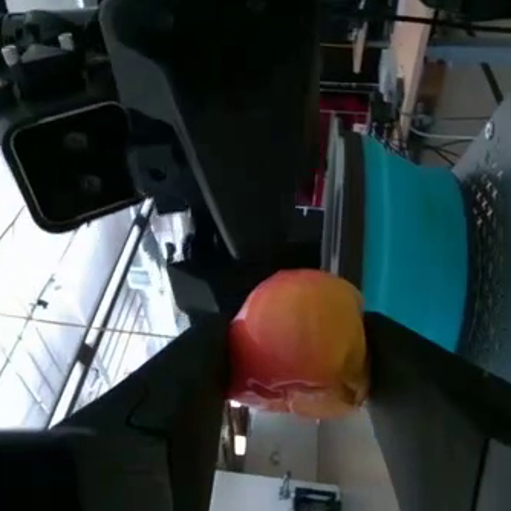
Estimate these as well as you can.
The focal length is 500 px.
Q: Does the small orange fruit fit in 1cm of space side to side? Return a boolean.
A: False
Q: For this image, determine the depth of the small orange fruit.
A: 8cm
